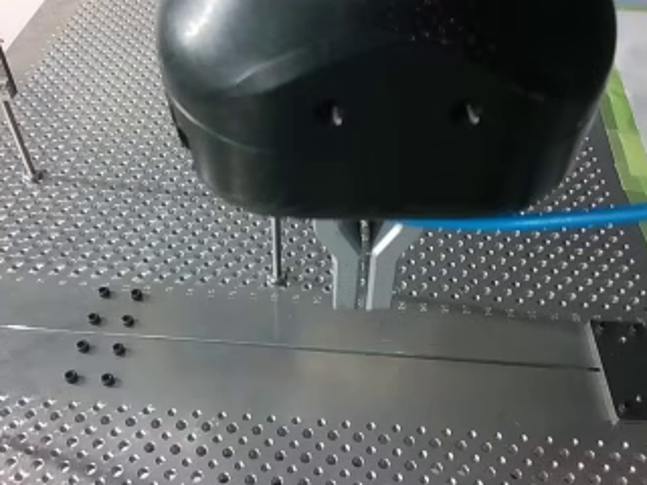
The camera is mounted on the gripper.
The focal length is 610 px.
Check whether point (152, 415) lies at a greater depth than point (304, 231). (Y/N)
N
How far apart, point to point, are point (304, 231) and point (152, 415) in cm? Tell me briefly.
Point (152, 415) lies at a distance from point (304, 231) of about 24.2 centimeters.
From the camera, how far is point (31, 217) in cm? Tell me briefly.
Measured from the camera, point (31, 217) is 63.7 centimeters away.
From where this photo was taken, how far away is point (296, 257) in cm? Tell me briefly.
From the viewpoint of this photo, point (296, 257) is 61.3 centimeters away.
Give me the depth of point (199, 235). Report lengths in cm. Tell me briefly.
Measured from the camera, point (199, 235) is 62.8 centimeters away.
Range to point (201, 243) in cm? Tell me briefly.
From the lens, point (201, 243) is about 62.1 centimeters away.
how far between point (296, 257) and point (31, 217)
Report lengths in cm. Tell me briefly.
The vector from point (296, 257) to point (31, 217) has a length of 27.9 centimeters.
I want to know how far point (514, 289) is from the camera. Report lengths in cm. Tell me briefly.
Seen from the camera, point (514, 289) lies at a depth of 59.6 centimeters.
